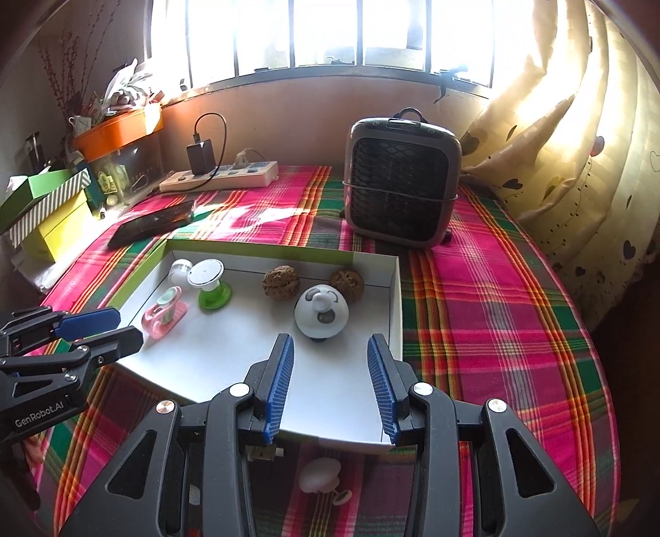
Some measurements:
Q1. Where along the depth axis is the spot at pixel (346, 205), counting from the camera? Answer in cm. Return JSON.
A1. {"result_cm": 26.7}

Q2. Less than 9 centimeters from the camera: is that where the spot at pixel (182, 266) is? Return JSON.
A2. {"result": false}

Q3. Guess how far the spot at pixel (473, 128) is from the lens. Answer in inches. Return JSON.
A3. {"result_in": 13.7}

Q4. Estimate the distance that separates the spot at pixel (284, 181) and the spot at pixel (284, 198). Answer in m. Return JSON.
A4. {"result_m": 0.077}

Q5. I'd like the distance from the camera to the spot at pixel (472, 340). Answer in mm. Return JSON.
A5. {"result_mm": 179}

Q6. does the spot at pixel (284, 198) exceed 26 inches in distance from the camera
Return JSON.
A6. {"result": false}

